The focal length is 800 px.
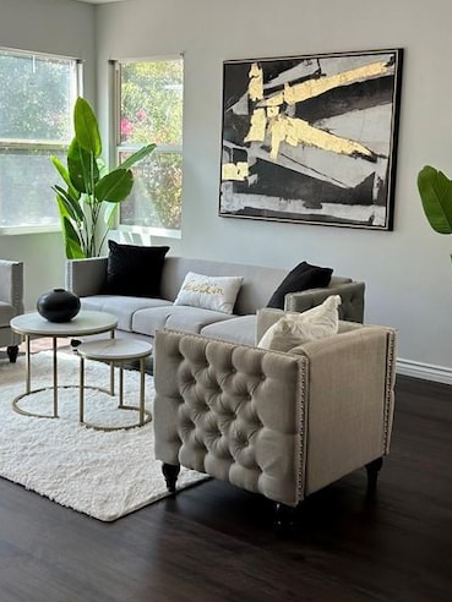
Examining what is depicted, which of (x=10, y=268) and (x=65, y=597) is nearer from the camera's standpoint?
(x=65, y=597)

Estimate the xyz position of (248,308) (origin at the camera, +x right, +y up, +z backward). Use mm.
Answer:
(151, -52, -5523)

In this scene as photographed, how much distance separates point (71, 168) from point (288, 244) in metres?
1.91

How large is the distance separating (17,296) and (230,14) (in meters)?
2.78

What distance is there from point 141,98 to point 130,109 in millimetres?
174

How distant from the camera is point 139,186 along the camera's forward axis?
721 centimetres

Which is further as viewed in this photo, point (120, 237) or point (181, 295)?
point (120, 237)

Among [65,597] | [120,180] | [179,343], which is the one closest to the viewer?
[65,597]

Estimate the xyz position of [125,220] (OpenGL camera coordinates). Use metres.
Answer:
(-0.93, 0.74, -7.35)

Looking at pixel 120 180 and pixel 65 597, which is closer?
pixel 65 597

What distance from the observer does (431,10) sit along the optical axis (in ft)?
17.1

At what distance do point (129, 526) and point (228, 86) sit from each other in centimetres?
406

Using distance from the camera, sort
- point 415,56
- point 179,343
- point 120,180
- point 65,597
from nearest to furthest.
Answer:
point 65,597 < point 179,343 < point 415,56 < point 120,180

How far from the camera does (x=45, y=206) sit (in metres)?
7.09

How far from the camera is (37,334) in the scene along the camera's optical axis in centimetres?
439

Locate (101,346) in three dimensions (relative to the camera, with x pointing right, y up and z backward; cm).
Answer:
(-68, -25, -437)

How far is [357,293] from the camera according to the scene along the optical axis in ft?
16.3

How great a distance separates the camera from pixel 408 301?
559cm

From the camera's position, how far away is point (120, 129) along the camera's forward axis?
7.32 m

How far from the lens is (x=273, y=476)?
10.4ft

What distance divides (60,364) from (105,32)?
325cm

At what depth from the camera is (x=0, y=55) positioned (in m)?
6.54

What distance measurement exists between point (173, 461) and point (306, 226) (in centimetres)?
296
